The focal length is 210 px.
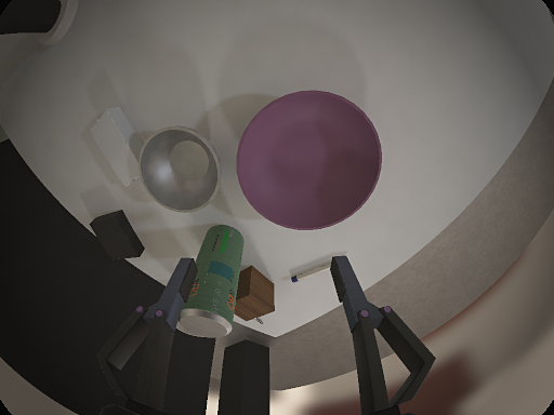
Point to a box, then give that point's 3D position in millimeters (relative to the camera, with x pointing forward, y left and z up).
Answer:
[118, 144], at (179, 176, 70)

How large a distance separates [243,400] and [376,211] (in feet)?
8.057

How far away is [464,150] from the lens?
0.213 m

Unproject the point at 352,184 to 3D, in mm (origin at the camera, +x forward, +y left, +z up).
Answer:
(224, -84, 26)

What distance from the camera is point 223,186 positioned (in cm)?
23.8

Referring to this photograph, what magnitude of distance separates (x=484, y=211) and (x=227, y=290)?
240.0 centimetres

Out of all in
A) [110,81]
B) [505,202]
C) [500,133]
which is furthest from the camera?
[505,202]

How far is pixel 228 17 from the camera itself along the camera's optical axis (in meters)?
0.144

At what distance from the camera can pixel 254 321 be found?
0.392 m

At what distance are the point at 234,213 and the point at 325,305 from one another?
257 millimetres

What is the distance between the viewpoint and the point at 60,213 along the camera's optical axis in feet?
1.459

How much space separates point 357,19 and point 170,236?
0.359m

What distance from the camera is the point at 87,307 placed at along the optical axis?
0.372 m

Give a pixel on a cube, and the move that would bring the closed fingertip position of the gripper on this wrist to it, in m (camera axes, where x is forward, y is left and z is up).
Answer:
(253, 295), offset (0.109, 0.020, -0.074)

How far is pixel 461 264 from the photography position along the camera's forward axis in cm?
172.1

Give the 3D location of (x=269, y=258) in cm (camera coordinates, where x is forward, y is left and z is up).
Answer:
(29.8, 1.0, -7.4)

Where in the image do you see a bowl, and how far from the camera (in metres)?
(180, 169), 0.221 metres

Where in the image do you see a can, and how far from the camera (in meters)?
(214, 284), 0.179 meters

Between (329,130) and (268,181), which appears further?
(268,181)

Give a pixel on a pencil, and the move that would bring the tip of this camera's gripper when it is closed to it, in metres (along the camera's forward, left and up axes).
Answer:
[311,272], offset (0.153, -0.063, -0.056)

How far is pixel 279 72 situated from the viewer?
0.177 meters

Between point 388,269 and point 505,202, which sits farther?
point 505,202
